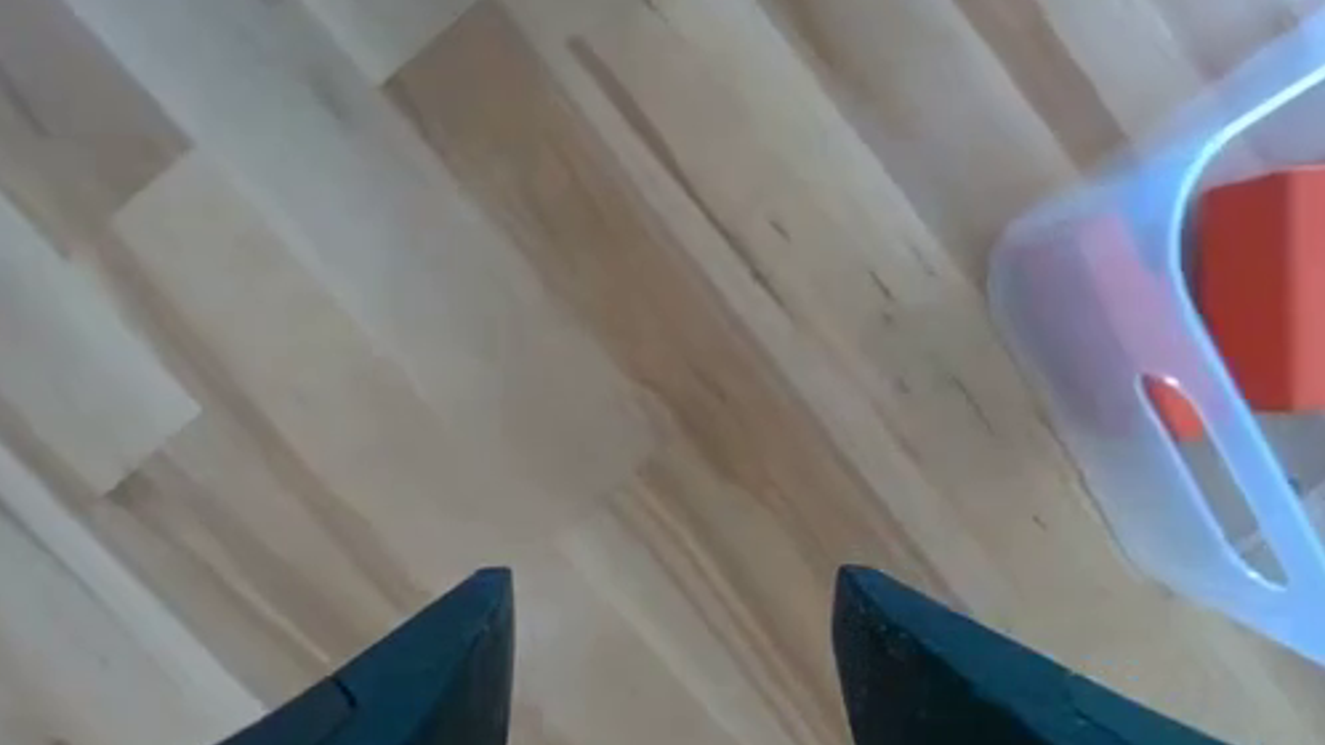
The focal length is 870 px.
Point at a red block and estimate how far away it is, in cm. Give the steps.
Position in the image: (1310, 248)
Edges: (1293, 168), (1293, 408)
Span in the image = 408 − 168 = 240 px
Real span ≈ 6.0 cm
Distance from the camera = focal length × real span / span in the image = 870 × 6.0 / 240 = 21.8 cm
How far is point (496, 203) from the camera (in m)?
0.229
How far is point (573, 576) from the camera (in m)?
0.240
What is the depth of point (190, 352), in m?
0.224
